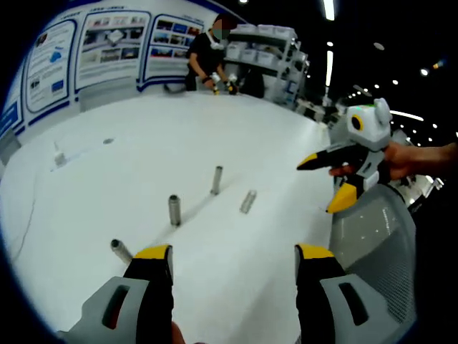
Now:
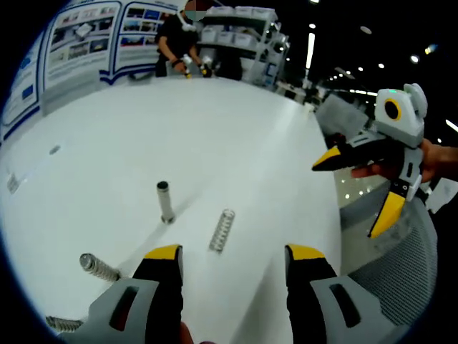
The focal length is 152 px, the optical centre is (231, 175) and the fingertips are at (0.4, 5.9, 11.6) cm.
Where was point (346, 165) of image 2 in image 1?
[323, 165]
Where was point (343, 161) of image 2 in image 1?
[321, 163]
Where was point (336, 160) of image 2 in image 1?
[315, 162]
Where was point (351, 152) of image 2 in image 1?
[326, 156]
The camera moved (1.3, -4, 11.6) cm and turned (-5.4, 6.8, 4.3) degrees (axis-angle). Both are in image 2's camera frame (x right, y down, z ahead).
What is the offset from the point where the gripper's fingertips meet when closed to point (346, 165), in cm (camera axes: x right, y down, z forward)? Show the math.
Same point in image 1: (323, 165)
Lens distortion: too large to triangulate
Depth by eye ≈ 16.1 cm
Right of the camera ≈ 15.5 cm
Down from the camera ≈ -1.4 cm
From the fingertips = (right, down, depth) - fingertips = (15.5, -1.4, 16.1) - (0.4, 5.9, 11.6) = (15.1, -7.3, 4.5) cm
Is that point where the fingertips would close? no
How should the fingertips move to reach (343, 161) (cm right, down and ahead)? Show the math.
Same point in image 1: (321, 163)
Lens distortion: too large to triangulate
Depth by eye ≈ 16.0 cm
Right of the camera ≈ 14.8 cm
Down from the camera ≈ -1.8 cm
From the fingertips = (right, down, depth) - fingertips = (14.8, -1.8, 16.0) - (0.4, 5.9, 11.6) = (14.4, -7.7, 4.4) cm
Is that point where the fingertips would close? no
